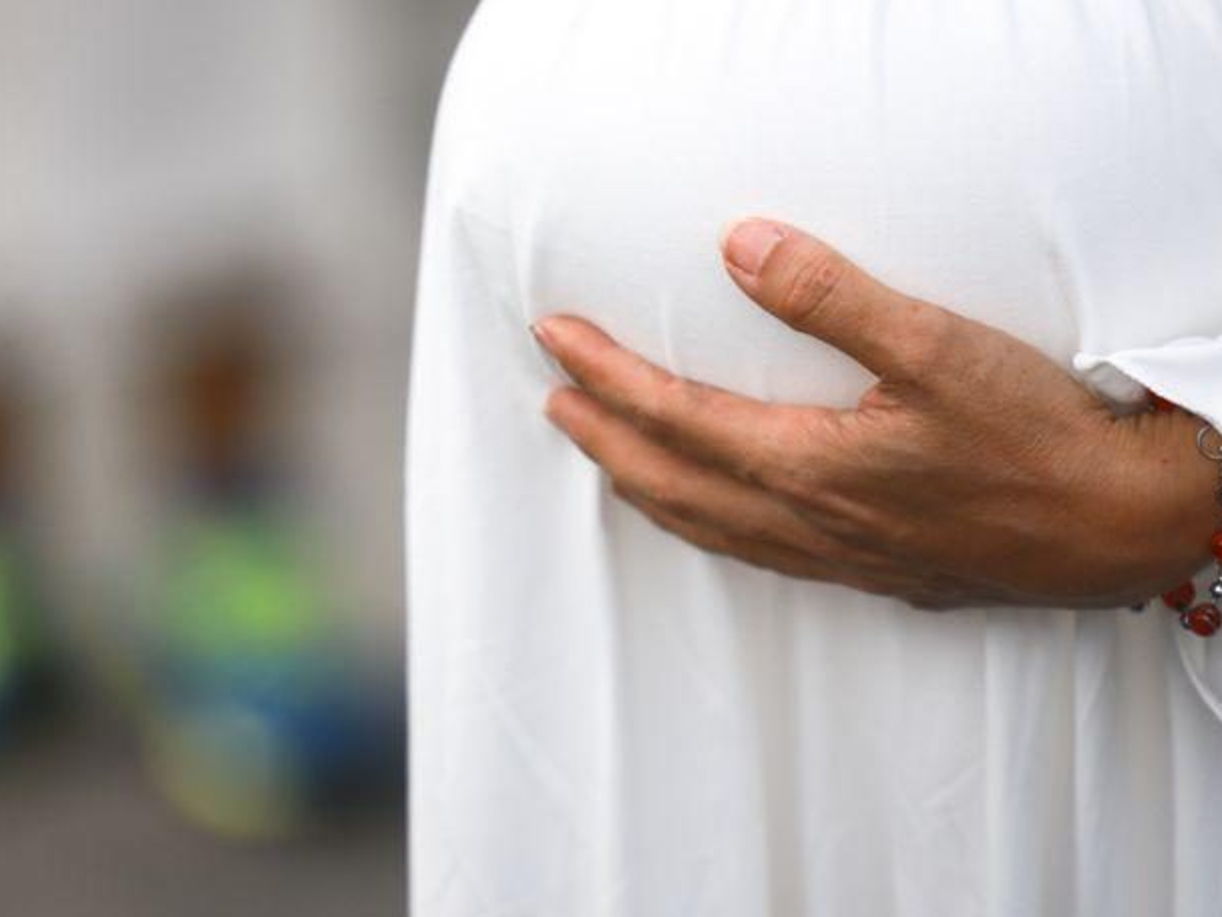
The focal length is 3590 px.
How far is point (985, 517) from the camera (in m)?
0.971
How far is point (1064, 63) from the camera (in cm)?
97.1
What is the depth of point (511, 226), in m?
1.023
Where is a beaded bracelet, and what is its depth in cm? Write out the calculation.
Location: (1218, 539)
Opposite edges: (1204, 634), (1216, 427)
Size in the image = sqrt((1216 - 1204)^2 + (634 - 427)^2) = 207 px
True size ≈ 5.6 cm
Distance from the camera = focal length * true size / size in the image = 3590 * 5.6 / 207 = 97.1 cm
